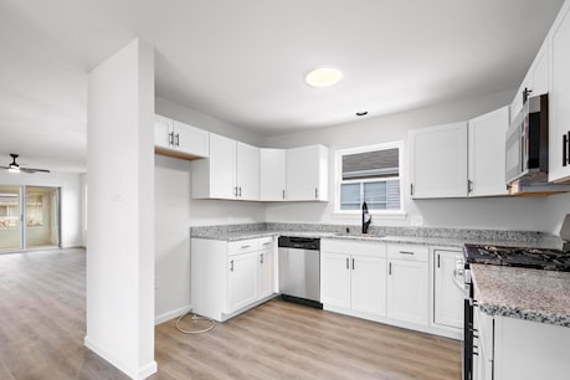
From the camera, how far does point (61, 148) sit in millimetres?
5491

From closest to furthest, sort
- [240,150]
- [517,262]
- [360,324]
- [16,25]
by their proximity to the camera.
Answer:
[517,262]
[16,25]
[360,324]
[240,150]

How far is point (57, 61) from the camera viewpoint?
2.38 meters

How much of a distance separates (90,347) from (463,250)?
3295mm

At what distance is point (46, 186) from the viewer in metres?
8.07

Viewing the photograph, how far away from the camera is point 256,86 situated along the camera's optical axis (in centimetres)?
286

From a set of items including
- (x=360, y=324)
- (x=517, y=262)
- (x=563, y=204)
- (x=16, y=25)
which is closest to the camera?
(x=517, y=262)

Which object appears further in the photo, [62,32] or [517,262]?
[62,32]

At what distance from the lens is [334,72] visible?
99.9 inches

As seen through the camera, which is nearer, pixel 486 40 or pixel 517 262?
pixel 517 262

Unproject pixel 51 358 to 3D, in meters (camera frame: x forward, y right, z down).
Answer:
(2.15, -1.99, 1.44)

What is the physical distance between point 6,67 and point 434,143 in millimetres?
4265

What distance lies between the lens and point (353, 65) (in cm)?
247

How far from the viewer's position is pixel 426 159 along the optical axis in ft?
10.2

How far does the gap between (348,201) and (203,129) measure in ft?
7.29

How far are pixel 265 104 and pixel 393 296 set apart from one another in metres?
2.62

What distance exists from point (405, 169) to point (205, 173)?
251 centimetres

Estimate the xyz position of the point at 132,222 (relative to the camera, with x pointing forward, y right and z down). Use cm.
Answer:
(199, -116, 25)

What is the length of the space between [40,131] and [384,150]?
17.6ft

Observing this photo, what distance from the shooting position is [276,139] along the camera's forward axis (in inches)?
182

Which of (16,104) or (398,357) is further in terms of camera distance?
(16,104)

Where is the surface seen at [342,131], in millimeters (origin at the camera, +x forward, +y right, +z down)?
(4032, 819, -840)

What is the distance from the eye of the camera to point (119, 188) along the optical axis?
2.12 meters
